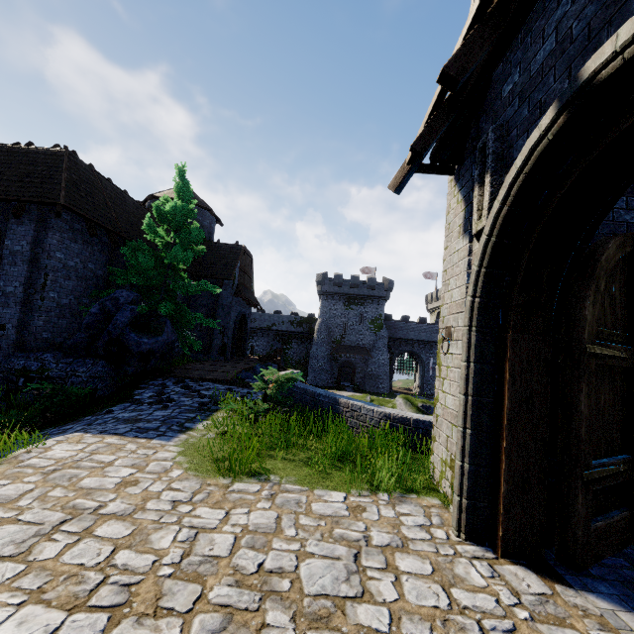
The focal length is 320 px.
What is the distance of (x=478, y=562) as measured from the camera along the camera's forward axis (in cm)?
298

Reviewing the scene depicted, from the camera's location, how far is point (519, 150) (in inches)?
130

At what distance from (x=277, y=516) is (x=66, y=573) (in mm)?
1818

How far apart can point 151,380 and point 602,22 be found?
13.0m

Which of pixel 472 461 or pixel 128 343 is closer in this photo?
pixel 472 461

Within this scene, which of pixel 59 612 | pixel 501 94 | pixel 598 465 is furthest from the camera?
pixel 501 94

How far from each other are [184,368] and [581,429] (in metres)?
15.5

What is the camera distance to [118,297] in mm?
11734

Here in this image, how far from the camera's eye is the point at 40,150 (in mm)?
13352

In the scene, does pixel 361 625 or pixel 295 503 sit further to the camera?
pixel 295 503

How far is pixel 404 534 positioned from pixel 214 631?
205 cm

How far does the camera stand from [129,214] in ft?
54.0

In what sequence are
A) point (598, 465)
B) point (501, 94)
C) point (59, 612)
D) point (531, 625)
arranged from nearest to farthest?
1. point (59, 612)
2. point (531, 625)
3. point (598, 465)
4. point (501, 94)

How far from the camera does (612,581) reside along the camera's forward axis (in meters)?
2.86

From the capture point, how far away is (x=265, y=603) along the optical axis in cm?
230

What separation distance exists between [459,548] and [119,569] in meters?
3.07

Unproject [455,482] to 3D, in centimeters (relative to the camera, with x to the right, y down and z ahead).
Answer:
(152, 182, 348)

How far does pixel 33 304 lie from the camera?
11.3 meters

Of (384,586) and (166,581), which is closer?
(166,581)

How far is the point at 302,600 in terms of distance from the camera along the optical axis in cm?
236

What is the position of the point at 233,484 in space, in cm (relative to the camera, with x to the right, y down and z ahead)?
(-109, 219, 414)

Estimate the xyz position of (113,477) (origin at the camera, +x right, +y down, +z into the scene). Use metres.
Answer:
(-2.54, 2.01, 3.96)

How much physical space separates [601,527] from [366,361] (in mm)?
45314
